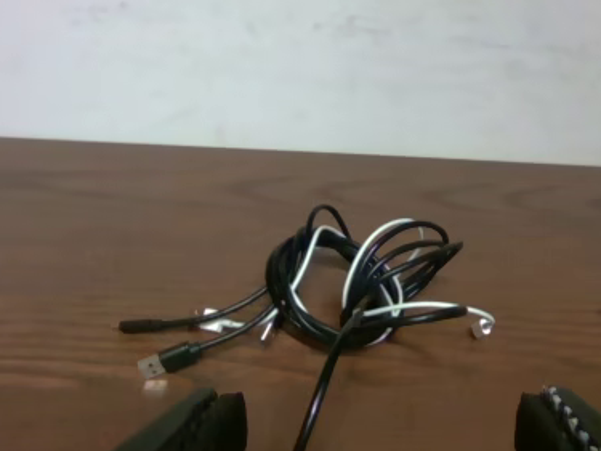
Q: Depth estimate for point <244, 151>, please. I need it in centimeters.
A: 61.0 centimeters
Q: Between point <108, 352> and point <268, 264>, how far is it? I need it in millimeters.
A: 110 millimeters
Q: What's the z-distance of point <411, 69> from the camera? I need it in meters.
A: 0.558 meters
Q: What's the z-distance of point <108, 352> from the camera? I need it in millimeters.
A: 338 millimeters
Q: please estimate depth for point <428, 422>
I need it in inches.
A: 11.5 inches
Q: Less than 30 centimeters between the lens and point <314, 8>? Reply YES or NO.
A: NO
